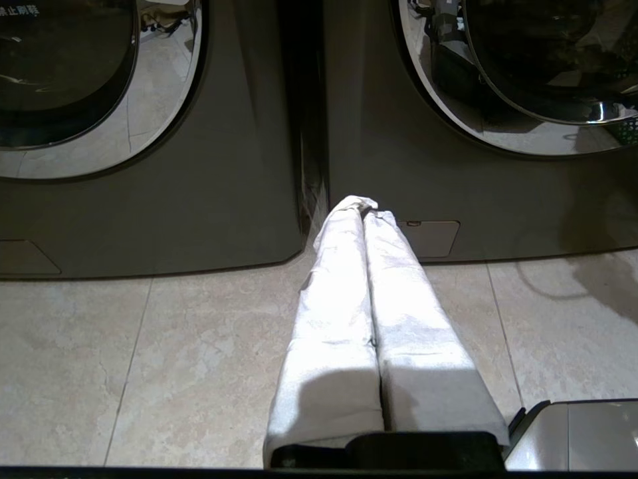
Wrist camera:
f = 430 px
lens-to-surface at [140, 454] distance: 67.2 cm
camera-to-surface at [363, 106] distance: 55.7 cm
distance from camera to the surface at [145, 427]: 69.6 cm
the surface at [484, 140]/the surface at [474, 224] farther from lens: The surface at [474, 224]
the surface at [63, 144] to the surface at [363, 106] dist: 39.6 cm
